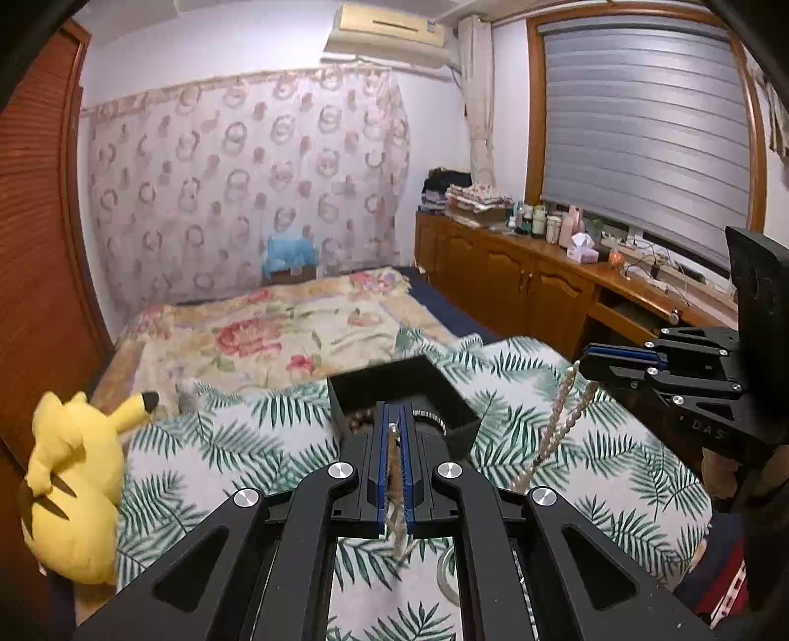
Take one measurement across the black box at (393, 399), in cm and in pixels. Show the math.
Actual span: about 17.0 cm
Endpoints: (328, 387), (476, 414)
Span in the image = sqrt((476 - 328)^2 + (414 - 387)^2) = 150 px
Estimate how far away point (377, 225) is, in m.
2.113
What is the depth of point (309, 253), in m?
1.961
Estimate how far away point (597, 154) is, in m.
1.222
